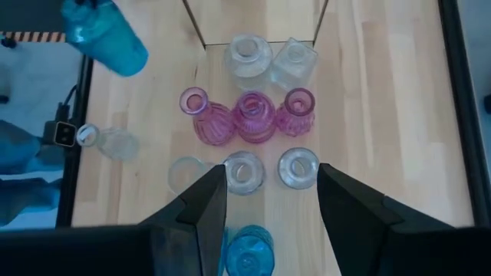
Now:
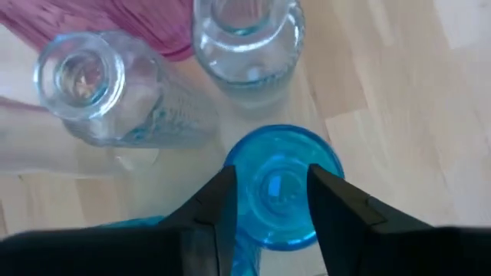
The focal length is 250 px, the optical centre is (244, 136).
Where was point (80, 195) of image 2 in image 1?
[170, 196]
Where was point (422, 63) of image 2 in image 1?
[387, 183]
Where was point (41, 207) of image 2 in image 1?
[145, 196]
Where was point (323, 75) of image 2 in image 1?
hidden
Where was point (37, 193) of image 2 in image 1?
[145, 187]
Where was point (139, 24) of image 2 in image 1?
[249, 135]
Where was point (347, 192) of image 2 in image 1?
on the gripper
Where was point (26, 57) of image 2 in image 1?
[163, 107]
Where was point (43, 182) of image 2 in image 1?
[150, 182]
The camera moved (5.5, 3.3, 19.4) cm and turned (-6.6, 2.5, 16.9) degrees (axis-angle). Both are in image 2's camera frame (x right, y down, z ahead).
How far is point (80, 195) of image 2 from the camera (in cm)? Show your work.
In image 1: (170, 196)
Lens distortion: small
Corrected for the turn = (170, 196) rotated by (6.6, -2.5, -16.9) degrees = (176, 187)
Parallax in x = 176 - 80 = 96 px
Pixels from centre = 176 - 244 = -68 px
Depth = (focal length * move right - pixels from centre * move ahead) / parallax = (250 * 5.5 - (-68) * 19.4) / 96 = (1375 - (-1319.2)) / 96 = 2694.2 / 96 = 28.1 cm
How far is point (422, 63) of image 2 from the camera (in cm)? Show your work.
In image 1: (387, 183)
Lens distortion: small
Corrected for the turn = (387, 183) rotated by (6.6, -2.5, -16.9) degrees = (375, 113)
Parallax in y = 113 - 63 = 50 px
Pixels from centre = 113 - 136 = -23 px
Depth = (focal length * move down - pixels from centre * move ahead) / parallax = (250 * 3.3 - (-23) * 19.4) / 50 = (825 - (-446.2)) / 50 = 1271.2 / 50 = 25.4 cm
